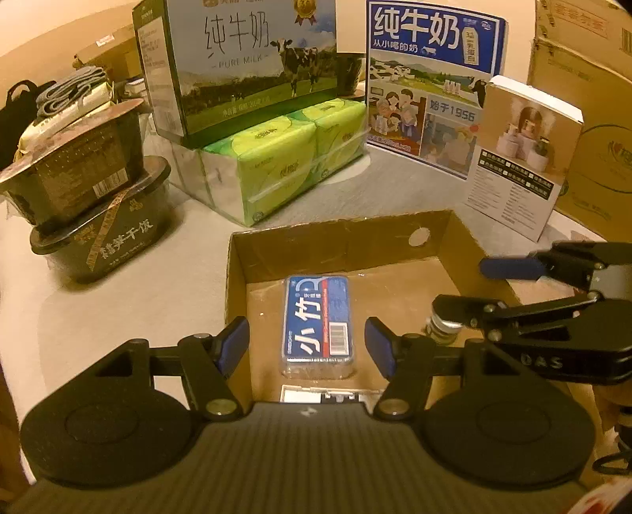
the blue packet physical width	0.05 meters.
